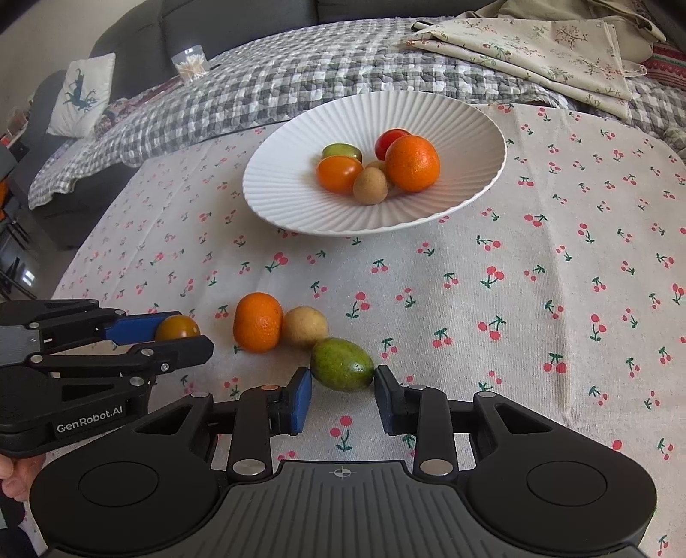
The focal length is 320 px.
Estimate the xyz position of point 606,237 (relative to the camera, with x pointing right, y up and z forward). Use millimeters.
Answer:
(196, 44, 176)

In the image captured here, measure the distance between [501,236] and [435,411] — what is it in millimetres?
166

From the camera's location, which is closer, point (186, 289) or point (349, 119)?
point (186, 289)

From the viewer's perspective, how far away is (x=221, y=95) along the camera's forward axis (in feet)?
1.285

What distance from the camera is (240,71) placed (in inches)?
15.81

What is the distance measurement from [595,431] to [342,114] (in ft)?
1.097

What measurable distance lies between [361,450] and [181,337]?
12.0 cm

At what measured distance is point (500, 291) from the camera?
17.9 cm

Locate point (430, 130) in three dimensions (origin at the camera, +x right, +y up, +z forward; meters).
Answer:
(0.079, 0.150, 0.255)

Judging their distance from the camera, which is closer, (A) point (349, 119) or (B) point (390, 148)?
(B) point (390, 148)

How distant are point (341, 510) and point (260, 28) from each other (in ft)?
3.371

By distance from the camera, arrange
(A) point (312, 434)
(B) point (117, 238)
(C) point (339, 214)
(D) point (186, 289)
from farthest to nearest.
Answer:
(B) point (117, 238)
(D) point (186, 289)
(C) point (339, 214)
(A) point (312, 434)

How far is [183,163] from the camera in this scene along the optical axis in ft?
1.318

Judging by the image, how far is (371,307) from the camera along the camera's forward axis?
7.75 inches

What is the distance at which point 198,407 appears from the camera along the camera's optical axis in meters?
0.080

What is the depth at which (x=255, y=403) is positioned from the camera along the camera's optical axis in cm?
8.4

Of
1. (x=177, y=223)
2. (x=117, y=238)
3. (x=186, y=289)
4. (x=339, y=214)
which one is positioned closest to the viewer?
(x=339, y=214)

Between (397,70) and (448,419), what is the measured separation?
0.387 meters

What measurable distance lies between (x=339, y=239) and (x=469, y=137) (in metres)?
0.139

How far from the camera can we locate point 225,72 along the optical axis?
42.4 cm

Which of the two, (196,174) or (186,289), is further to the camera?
(196,174)

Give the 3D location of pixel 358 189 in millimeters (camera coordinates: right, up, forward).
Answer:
(10, 76, 218)

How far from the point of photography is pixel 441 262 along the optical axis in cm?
20.1
